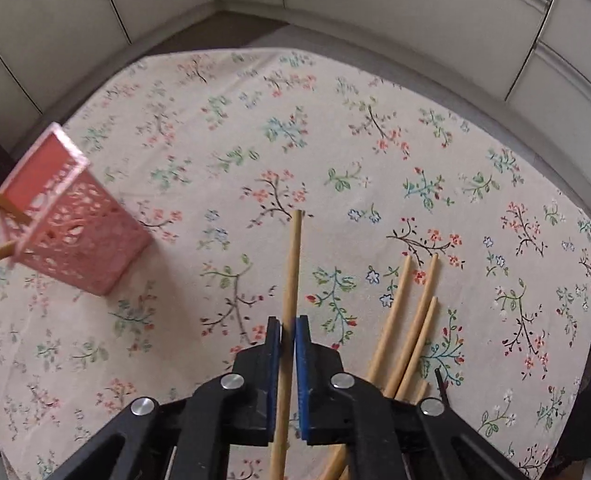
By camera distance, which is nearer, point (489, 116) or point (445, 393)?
point (445, 393)

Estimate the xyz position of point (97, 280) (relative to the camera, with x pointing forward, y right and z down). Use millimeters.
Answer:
(168, -140, 27)

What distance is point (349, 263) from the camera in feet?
0.63

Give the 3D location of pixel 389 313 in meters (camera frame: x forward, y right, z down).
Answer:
(0.175, 0.061, 0.047)

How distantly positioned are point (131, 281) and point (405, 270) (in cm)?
20.0

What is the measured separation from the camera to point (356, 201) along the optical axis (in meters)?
0.21

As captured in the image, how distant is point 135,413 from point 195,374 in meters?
0.12

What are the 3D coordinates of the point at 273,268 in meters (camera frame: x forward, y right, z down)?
(0.192, -0.014, 0.019)

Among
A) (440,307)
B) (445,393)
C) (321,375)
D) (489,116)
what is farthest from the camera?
(489,116)

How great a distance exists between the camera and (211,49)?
786 mm

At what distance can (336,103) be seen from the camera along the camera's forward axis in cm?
25.6

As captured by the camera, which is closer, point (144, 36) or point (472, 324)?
point (472, 324)

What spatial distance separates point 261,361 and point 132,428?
0.159 feet

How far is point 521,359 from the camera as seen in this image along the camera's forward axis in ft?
0.50

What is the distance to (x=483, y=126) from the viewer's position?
0.60m

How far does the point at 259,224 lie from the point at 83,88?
3.412 feet

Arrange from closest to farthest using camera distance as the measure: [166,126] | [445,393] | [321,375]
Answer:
[321,375] → [445,393] → [166,126]

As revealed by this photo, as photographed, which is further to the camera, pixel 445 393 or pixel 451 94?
pixel 451 94

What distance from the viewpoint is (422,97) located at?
26.3 centimetres

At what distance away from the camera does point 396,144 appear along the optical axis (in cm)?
23.3

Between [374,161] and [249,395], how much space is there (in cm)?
20.2

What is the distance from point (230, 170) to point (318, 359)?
0.582 feet

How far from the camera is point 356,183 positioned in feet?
0.71
